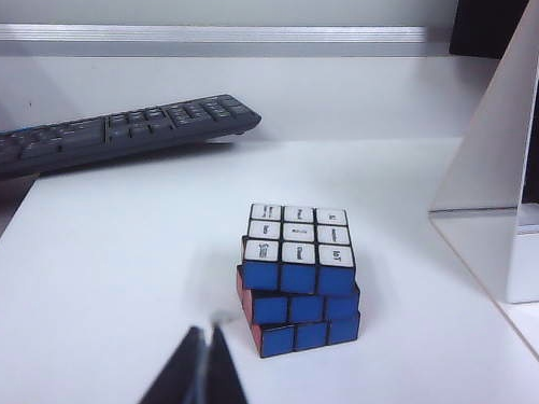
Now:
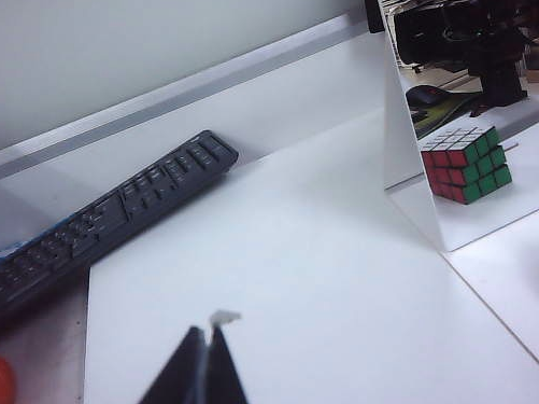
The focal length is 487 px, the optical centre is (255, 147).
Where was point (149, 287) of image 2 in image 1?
[99, 220]
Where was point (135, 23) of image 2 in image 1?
out of view
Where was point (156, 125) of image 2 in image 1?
[175, 66]
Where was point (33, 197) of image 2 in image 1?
[6, 93]
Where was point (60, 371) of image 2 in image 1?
out of view
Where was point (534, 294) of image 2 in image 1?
out of view
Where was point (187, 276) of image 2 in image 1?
[153, 224]
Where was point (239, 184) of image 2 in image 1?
[247, 156]
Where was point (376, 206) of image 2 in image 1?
[413, 227]
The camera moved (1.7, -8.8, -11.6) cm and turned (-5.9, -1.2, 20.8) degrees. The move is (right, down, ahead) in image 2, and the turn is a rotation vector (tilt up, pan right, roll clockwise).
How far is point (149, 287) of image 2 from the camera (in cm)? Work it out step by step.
Same point in image 1: (99, 220)
Lens distortion: small
Corrected for the turn = (99, 220) rotated by (5.9, 1.2, -20.8) degrees = (139, 218)
Shift in y = 218 - 287 = -69 px
Pixels from centre = 218 - 147 = 71 px
Depth = (focal length * move down - pixels from centre * move ahead) / shift = (487 * (-8.8) - 71 * (-11.6)) / (-69) = (-4285.6 - (-823.6)) / (-69) = -3462 / (-69) = 50.2 cm
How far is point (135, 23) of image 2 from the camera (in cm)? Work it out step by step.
Same point in image 1: out of view, so can't triangulate
Estimated depth: about 67.1 cm
